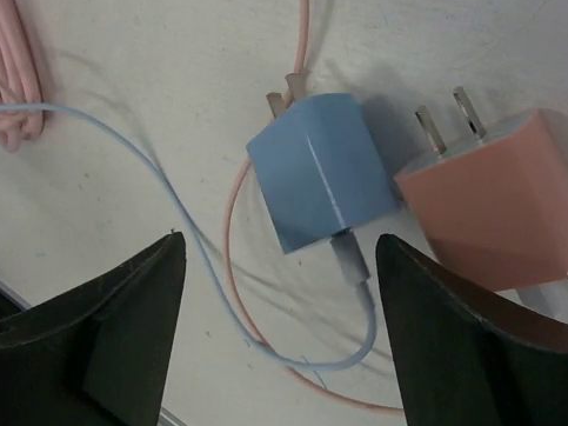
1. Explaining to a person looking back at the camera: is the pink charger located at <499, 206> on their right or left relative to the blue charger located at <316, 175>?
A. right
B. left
B
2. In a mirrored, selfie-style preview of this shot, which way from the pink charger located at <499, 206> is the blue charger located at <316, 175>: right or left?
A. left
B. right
B
